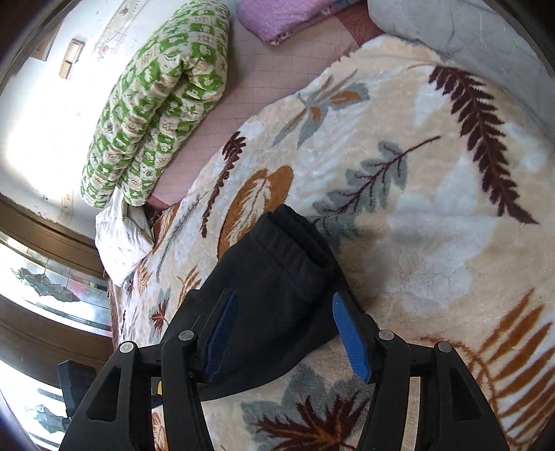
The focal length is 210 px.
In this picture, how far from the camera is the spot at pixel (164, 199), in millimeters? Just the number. 540
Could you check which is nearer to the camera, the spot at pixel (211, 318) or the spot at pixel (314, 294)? spot at pixel (211, 318)
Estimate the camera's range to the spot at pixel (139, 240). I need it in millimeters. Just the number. 523
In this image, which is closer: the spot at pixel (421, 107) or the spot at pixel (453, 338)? spot at pixel (453, 338)
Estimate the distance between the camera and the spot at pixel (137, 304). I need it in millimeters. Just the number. 525
